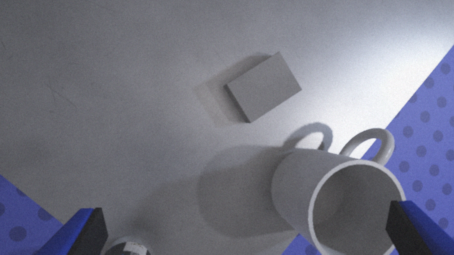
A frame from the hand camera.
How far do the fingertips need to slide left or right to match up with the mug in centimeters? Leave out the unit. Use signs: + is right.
+10
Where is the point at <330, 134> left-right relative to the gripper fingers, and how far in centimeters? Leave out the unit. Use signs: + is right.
+9
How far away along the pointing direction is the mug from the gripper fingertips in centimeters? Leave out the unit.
18
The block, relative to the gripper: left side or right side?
right
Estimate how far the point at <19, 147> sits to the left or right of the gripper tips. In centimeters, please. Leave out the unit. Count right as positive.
-19
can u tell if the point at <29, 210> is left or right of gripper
left
